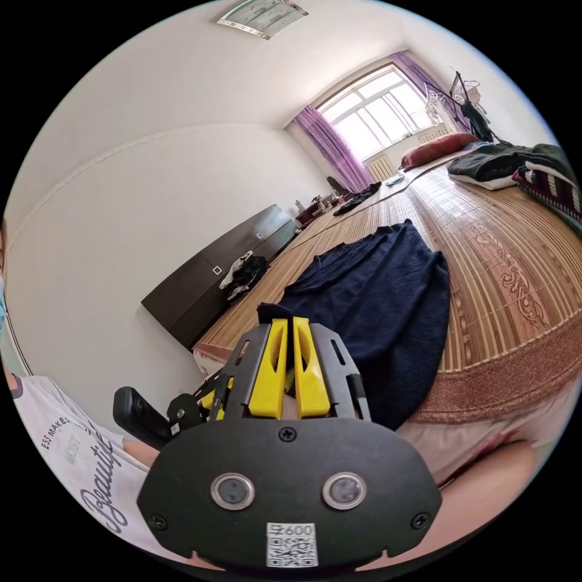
distance between the point at (x=350, y=173) and the point at (x=433, y=278) (m) = 5.05
distance between the point at (x=227, y=317) and the point at (x=340, y=173) (m) = 4.86
distance between the point at (x=305, y=243) and the point at (x=331, y=169) (m) = 4.18
estimated depth of the point at (x=406, y=386) (m) = 0.19
estimated depth of the point at (x=350, y=173) (m) = 3.80
the point at (x=227, y=317) distance to camera (m) = 1.33
